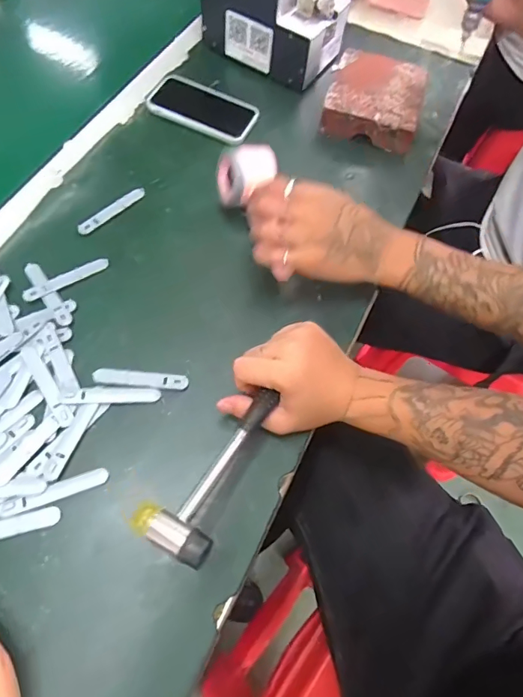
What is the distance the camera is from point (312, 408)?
0.41m

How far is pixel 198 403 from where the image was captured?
18.07 inches

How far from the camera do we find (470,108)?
1099mm

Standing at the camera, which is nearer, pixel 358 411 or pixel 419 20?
pixel 358 411

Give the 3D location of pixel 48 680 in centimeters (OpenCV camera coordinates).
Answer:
(-16.5, 25.7, 35.0)

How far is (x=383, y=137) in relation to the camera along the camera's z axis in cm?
62.3

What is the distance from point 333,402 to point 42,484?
0.27 metres

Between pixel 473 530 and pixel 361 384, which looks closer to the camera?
pixel 361 384

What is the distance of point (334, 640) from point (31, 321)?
48.0 centimetres

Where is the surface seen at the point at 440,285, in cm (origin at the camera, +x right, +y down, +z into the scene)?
(17.6, -6.2, 44.6)

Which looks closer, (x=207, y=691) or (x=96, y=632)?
(x=96, y=632)

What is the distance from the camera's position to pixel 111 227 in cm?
53.8

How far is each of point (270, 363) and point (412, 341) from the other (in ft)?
1.42

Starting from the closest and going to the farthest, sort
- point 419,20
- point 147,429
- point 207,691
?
point 147,429 < point 419,20 < point 207,691

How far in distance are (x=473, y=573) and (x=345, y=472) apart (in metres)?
0.16

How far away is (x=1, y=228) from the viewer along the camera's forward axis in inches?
20.54

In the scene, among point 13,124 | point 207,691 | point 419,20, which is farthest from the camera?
point 13,124

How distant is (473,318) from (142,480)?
36.2cm

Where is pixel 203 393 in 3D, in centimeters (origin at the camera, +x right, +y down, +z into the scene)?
(-5.9, 4.6, 46.2)

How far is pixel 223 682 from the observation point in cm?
84.3

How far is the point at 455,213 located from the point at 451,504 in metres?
0.50

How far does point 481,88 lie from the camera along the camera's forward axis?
105.2 centimetres

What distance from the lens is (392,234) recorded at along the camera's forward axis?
45.0cm
